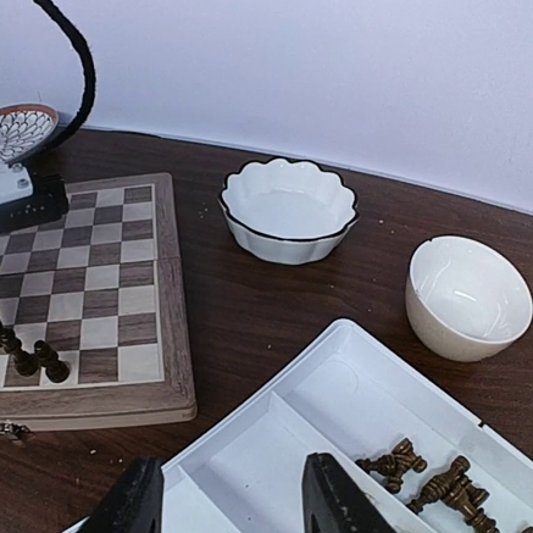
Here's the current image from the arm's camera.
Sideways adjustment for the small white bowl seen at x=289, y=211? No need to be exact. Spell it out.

sixty-five millimetres to the right

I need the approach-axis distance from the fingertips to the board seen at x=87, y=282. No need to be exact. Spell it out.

two hundred forty-six millimetres

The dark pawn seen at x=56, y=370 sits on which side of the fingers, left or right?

left

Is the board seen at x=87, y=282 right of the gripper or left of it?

left

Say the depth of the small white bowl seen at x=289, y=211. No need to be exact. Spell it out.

four hundred forty-seven millimetres

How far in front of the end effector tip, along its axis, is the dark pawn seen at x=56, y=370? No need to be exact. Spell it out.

one hundred fifty-two millimetres

